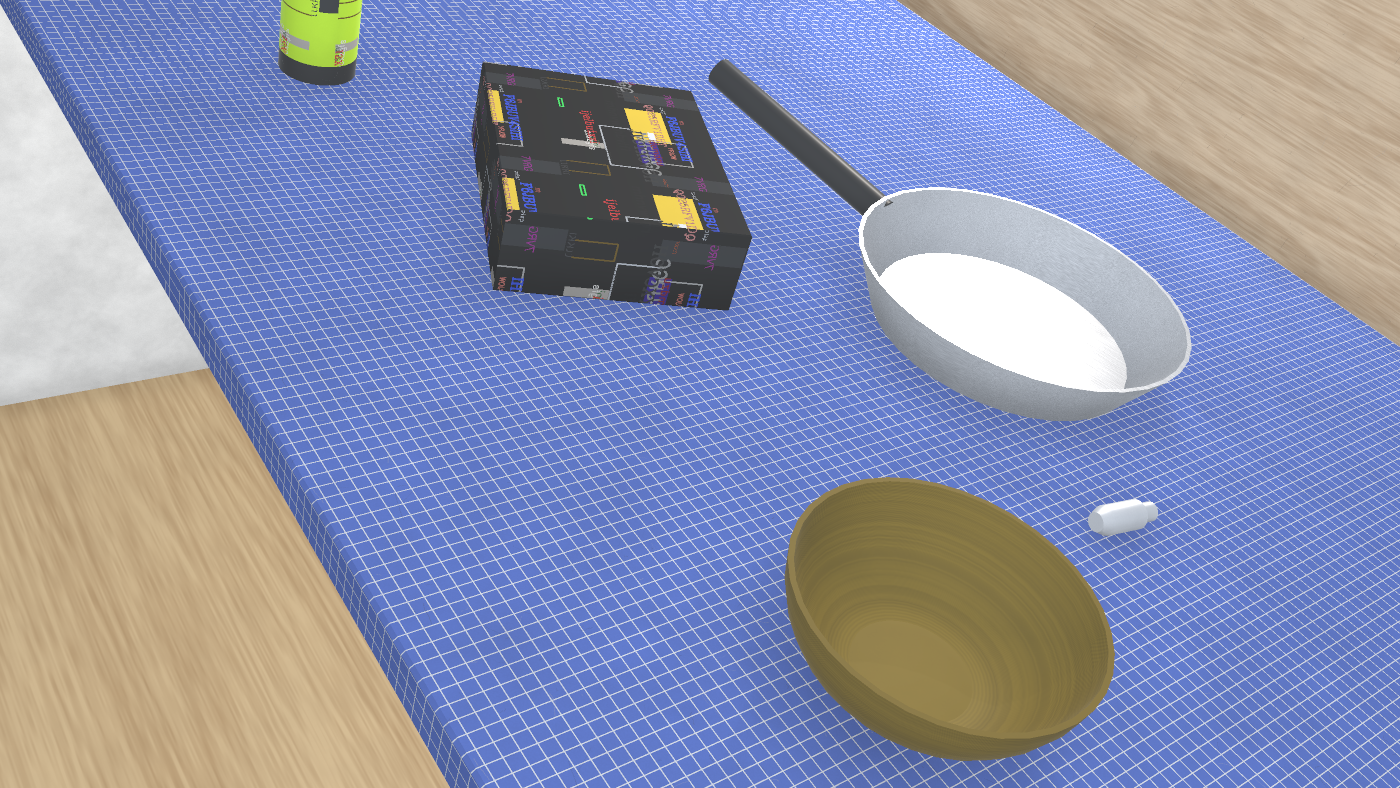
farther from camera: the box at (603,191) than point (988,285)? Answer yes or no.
No

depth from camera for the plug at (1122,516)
Roughly 75 centimetres.

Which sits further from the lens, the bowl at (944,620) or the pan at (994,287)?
The pan is farther.

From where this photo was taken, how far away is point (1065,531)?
Depth: 75 centimetres.

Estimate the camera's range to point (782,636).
Its depth is about 63 centimetres.

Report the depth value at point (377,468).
Around 65 centimetres.

